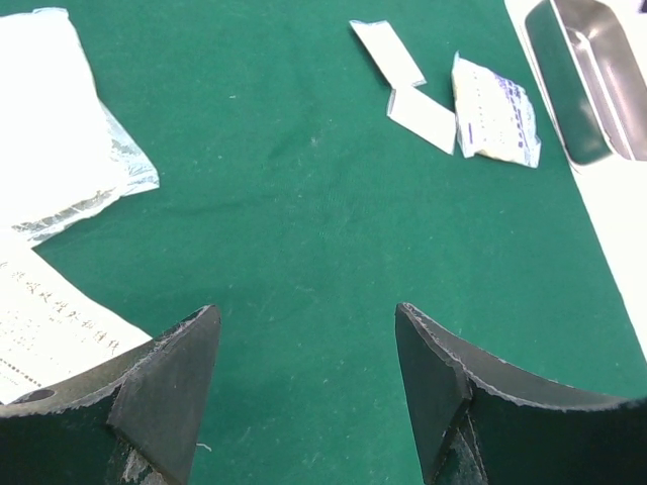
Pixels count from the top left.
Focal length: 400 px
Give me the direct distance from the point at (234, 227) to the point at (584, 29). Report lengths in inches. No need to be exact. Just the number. 23
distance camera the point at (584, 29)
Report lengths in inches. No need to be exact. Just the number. 21
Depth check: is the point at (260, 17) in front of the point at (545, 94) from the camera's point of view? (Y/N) Y
